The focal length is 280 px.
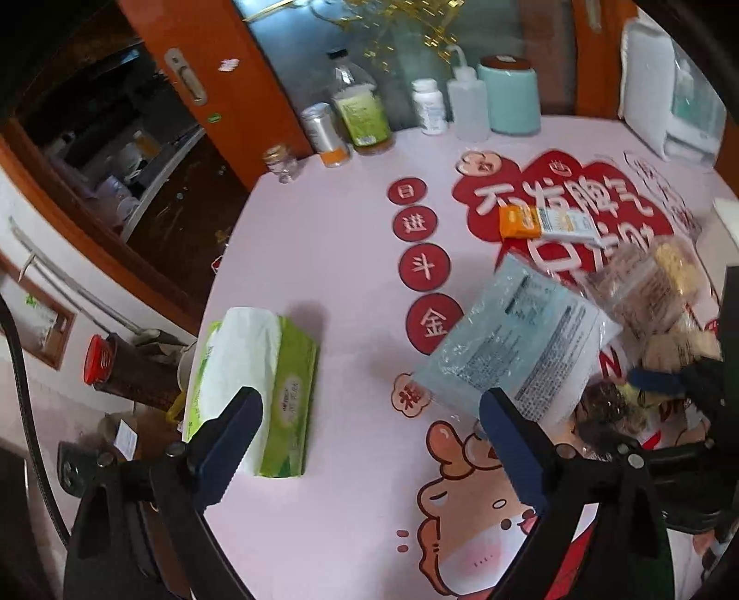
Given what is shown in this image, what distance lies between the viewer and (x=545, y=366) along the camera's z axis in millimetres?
175

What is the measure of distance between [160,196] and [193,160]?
0.36 meters

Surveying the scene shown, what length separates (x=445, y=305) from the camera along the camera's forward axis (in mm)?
264

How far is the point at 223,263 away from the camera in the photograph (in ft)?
1.35

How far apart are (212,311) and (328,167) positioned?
31.3 centimetres

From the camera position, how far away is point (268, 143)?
47.6 cm

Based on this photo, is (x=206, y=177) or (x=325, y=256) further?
(x=206, y=177)

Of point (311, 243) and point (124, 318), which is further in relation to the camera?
point (124, 318)

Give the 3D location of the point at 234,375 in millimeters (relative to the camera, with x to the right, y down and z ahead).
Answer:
(-99, 46, 191)

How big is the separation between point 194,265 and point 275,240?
1.01 meters

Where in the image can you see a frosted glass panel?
[415,41]

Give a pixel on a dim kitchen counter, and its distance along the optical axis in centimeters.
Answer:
(153, 156), 97.3 centimeters

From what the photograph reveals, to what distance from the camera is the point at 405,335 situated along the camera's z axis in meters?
0.26

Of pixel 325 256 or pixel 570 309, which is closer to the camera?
pixel 570 309

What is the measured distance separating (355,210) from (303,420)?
27.4 centimetres

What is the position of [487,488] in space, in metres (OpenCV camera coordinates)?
(0.094, 0.137, 0.177)

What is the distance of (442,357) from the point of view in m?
0.22

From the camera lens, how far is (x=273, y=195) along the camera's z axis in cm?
46.3

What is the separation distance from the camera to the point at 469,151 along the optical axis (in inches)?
14.65
